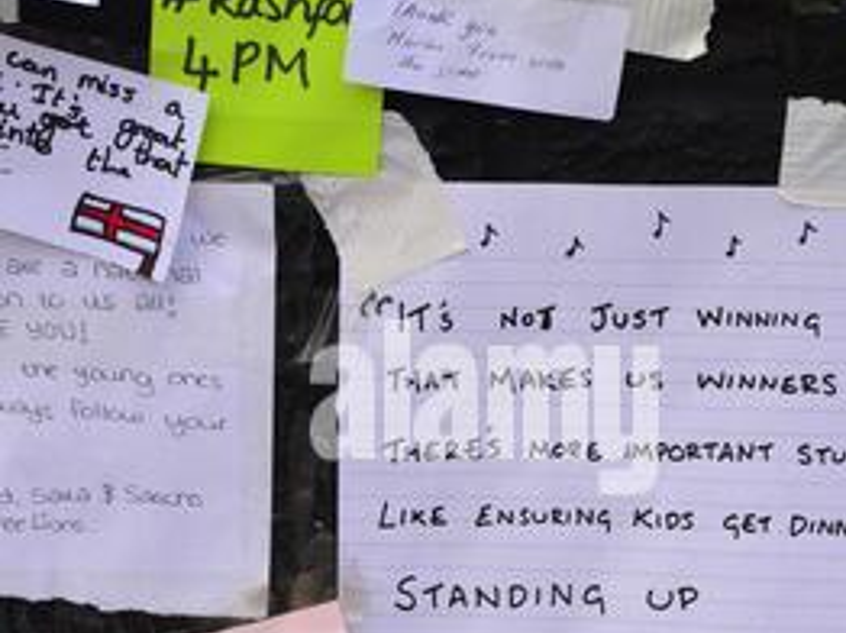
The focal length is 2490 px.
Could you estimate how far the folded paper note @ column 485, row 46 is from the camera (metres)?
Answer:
0.828 m.
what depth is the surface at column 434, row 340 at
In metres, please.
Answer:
0.846 m.
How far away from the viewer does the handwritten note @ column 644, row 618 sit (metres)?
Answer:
0.851 m.
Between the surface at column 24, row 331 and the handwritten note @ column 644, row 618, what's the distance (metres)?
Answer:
0.233 m.
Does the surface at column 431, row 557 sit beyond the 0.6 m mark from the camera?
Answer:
Yes.
